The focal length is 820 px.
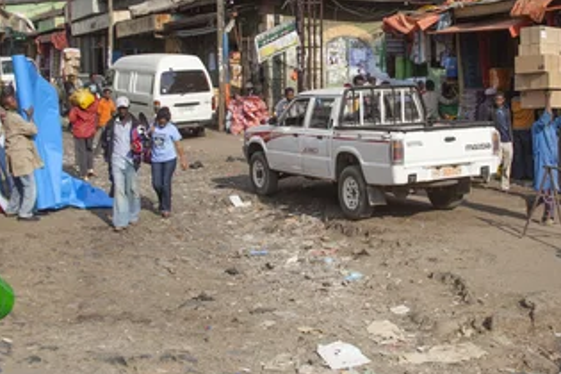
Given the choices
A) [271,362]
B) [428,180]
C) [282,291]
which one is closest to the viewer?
[271,362]

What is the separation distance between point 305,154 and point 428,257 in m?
3.52

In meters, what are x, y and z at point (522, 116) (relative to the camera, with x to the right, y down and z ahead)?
(4.31, -1.24, 14.21)

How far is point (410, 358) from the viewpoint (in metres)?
6.49

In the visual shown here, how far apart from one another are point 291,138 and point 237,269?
12.3 ft

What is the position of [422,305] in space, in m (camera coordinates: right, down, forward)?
(1.37, 1.13, 7.84)

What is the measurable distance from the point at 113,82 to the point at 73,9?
58.7 feet

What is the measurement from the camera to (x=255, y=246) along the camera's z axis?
1085 centimetres

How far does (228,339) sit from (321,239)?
13.8 ft

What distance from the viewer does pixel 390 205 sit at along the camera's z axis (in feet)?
41.0

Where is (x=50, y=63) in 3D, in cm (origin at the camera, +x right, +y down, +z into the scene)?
(-1223, -667, 4484)

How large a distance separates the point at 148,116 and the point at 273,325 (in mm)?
15308

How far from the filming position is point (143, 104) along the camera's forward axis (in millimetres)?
22178

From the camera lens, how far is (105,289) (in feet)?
28.2

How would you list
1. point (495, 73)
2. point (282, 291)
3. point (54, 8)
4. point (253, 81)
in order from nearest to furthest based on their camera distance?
point (282, 291)
point (495, 73)
point (253, 81)
point (54, 8)

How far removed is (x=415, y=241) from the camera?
10265 mm

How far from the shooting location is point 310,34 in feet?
79.1

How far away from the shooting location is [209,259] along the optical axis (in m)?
10.1

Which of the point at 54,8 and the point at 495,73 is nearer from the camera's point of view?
the point at 495,73

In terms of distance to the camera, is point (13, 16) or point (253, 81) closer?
point (13, 16)

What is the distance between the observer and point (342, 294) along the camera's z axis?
8347 millimetres

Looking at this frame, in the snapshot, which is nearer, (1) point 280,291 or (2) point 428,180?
(1) point 280,291

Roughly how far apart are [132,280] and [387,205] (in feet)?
15.6
